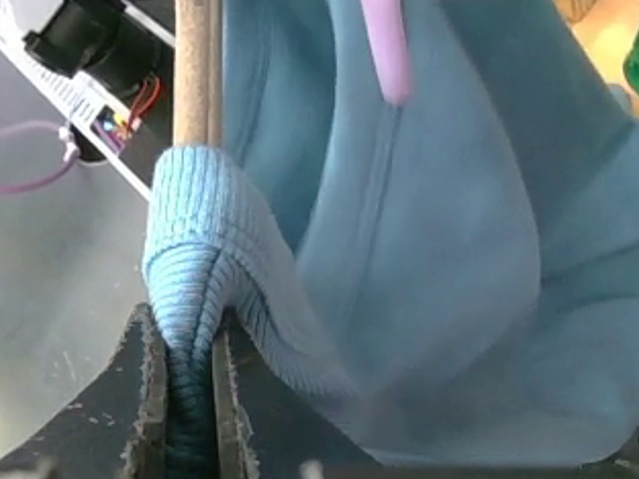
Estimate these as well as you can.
what's the real distance the spot at pixel <237, 194> to the spot at pixel <139, 119>
[cm] Return JSON.
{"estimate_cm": 61.6}

Has the spot at pixel <139, 119> got more than 200 cm of space between it and the camera? Return JSON.
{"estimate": false}

Can you tell me which is farther away, the spot at pixel <203, 284> or the spot at pixel <207, 98>? Return JSON.
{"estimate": "spot at pixel <207, 98>"}

